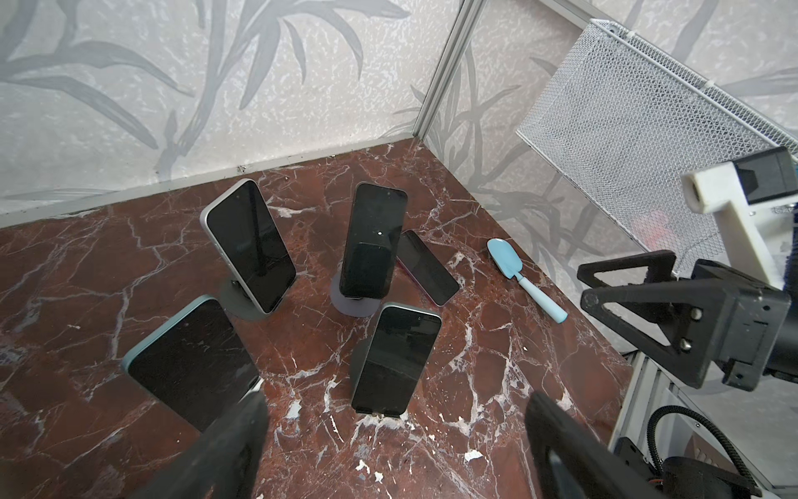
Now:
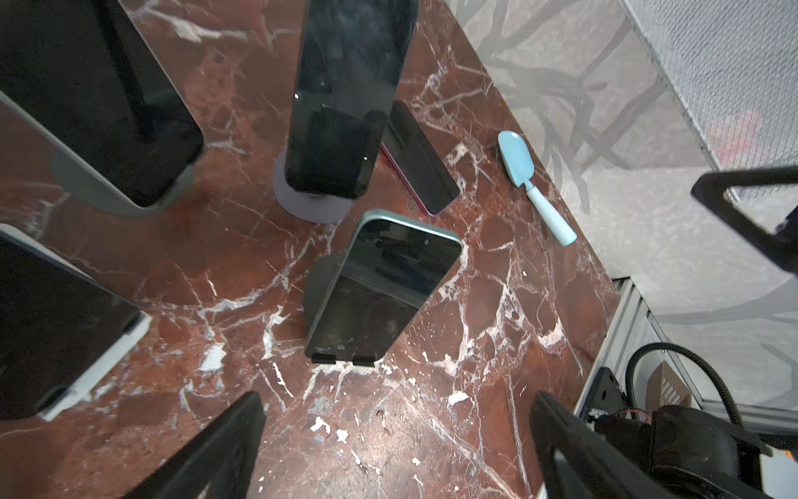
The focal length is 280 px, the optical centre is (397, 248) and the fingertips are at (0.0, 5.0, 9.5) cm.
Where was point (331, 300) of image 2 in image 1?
[365, 368]
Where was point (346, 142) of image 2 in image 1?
[374, 263]
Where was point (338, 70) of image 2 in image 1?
[370, 219]
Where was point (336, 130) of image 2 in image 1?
[368, 256]
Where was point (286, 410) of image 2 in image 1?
[339, 452]
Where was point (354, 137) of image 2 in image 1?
[380, 258]
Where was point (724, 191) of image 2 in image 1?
[594, 274]
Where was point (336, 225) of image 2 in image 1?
[370, 317]
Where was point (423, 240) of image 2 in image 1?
[416, 318]
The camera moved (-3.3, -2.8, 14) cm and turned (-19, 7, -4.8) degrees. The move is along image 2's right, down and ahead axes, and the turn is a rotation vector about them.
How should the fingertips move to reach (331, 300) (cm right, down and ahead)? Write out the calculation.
Same point in image 1: (365, 368)
Lens distortion: small, but non-square pixels can throw off triangulation
Depth ~ 18.9 cm
Right of the camera ~ -4.4 cm
Down from the camera ~ 3.3 cm
From the fingertips = (right, down, depth) - fingertips = (-4.4, 3.3, 18.9) - (0.0, 5.0, 9.5) = (-4.4, -1.7, 9.4) cm
Would the fingertips close on that exact spot? no
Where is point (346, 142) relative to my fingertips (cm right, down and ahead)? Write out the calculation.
Same point in image 1: (374, 263)
Lens distortion: small, but non-square pixels can throw off triangulation
Depth ~ 22.3 cm
Right of the camera ~ -4.1 cm
Down from the camera ~ -7.8 cm
From the fingertips = (right, down, depth) - fingertips = (-4.1, -7.8, 22.3) - (0.0, 5.0, 9.5) = (-4.1, -12.8, 12.8) cm
Would the fingertips close on that exact spot? no
